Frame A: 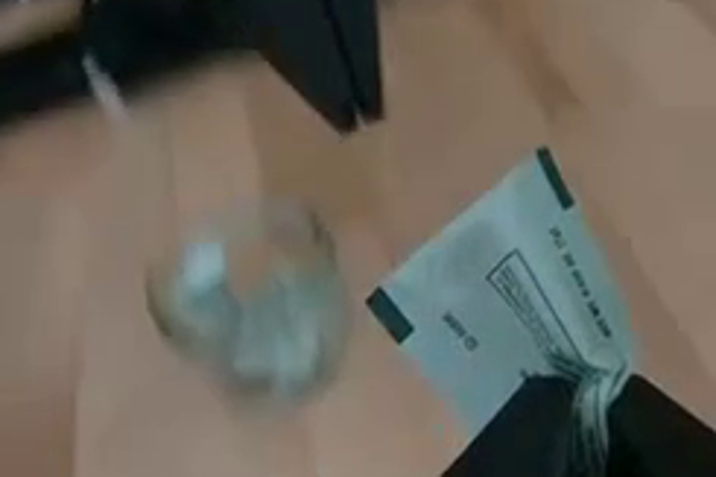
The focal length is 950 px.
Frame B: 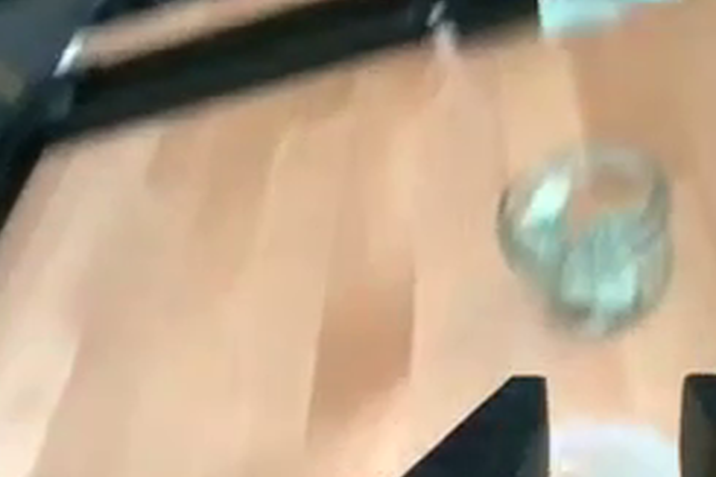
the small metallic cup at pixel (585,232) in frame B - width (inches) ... 2.7
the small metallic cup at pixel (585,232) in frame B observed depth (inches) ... 15.3
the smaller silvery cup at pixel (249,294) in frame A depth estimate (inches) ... 14.0
